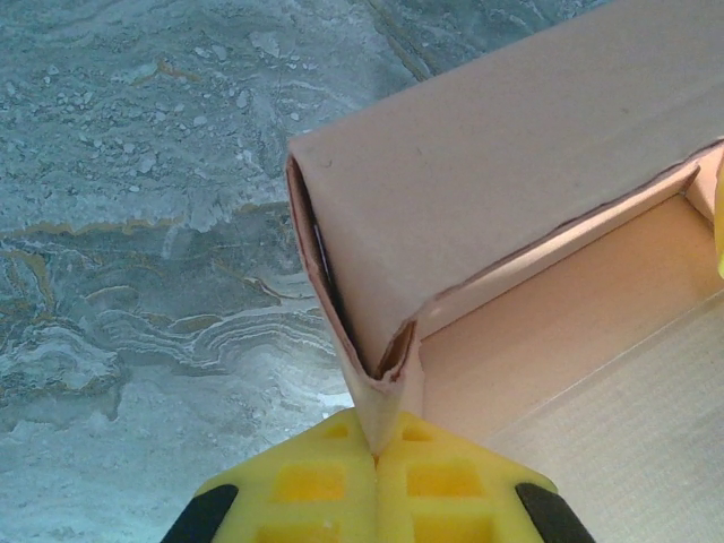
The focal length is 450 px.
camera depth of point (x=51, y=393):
147 mm
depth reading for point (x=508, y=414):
157 mm
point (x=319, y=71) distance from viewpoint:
154 mm
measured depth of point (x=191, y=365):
154 mm
